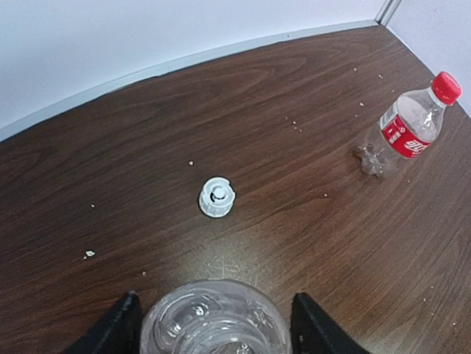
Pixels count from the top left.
To push the labelled bottle at <410, 123> aside, should the gripper travel along the left or right part of the frame?
Answer:
right
From the camera's viewpoint, should the red cap at <446, 88> be moved right or left to close the sideways gap to the white cap at <218, 196>?
Answer:
left
To wedge a folded napkin into the gap between the labelled bottle at <410, 123> and the white cap at <218, 196>, which side of the white cap at <218, 196> should it go against, from the camera's view: right or left?
Answer:
right
To measure how far the red cap at <446, 88> is from the gripper, holding the tape's zero end at the gripper, which way would the tape run as seen from the camera, left or right?
Answer:
right
